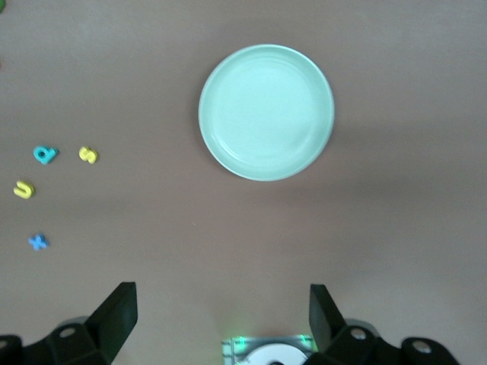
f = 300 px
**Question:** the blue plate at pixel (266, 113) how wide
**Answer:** 7.8in

